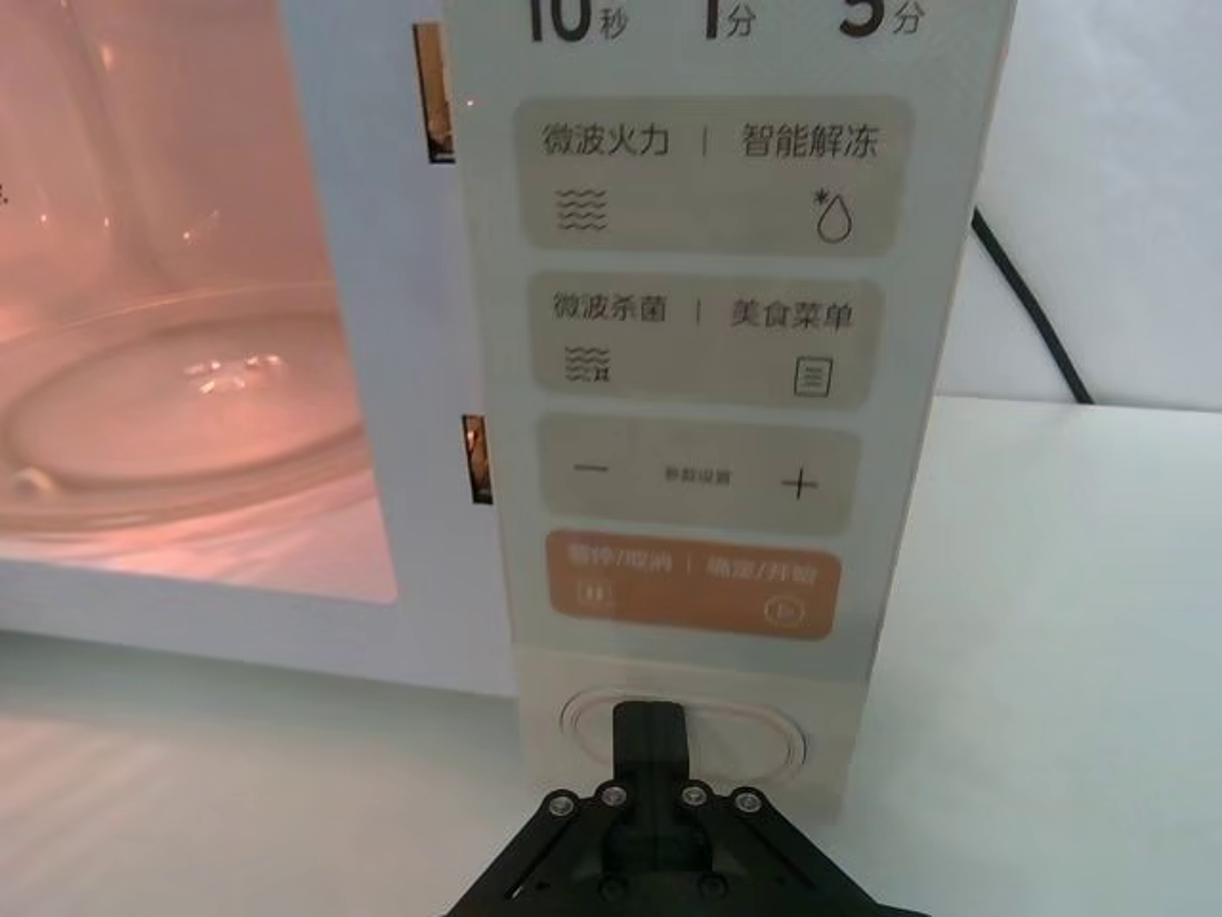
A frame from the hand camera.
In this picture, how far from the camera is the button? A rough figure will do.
0.18 meters
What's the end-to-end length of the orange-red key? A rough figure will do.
0.06 meters
